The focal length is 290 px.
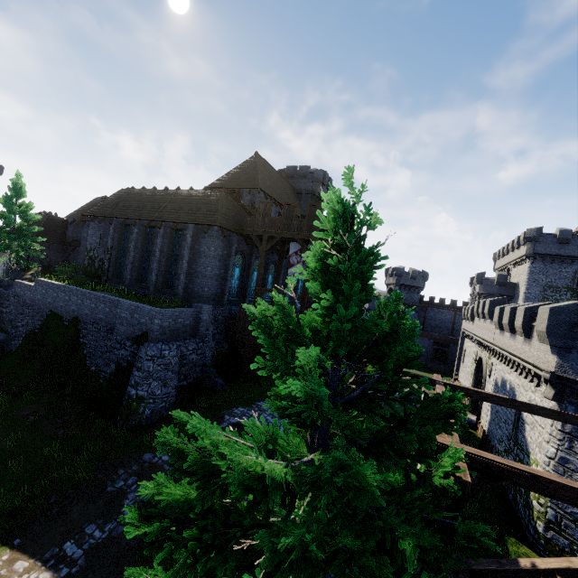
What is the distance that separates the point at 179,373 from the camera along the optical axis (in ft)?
57.3

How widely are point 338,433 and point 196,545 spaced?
207 cm

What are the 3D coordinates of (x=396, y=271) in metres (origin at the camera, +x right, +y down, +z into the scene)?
(21.24, -3.49, 57.34)

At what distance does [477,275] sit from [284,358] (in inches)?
2153

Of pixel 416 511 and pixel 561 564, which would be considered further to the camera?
pixel 561 564

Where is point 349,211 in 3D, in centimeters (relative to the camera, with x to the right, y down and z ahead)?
(75, -96, 360)

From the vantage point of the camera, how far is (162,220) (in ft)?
74.0

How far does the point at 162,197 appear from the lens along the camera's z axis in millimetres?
24859

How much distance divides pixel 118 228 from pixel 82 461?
18548 mm

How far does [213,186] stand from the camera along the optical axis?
32.3m

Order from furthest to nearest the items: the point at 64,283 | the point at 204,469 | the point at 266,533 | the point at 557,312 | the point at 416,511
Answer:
the point at 64,283 > the point at 557,312 > the point at 204,469 > the point at 416,511 > the point at 266,533

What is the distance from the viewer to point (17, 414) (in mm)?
15297

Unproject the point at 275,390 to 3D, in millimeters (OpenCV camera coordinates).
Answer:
(-226, 1755, 4992)

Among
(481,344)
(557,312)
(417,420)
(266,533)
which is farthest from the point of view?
(481,344)

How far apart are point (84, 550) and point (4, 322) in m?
21.5

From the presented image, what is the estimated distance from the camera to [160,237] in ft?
74.6

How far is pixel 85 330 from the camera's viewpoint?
19203mm

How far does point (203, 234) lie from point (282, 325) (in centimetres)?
1933

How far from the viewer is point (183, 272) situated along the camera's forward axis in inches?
848

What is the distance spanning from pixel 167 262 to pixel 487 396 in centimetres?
2156

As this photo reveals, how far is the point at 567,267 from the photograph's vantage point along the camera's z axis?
38.6 m

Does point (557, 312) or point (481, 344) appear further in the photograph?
point (481, 344)

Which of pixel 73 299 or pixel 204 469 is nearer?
pixel 204 469
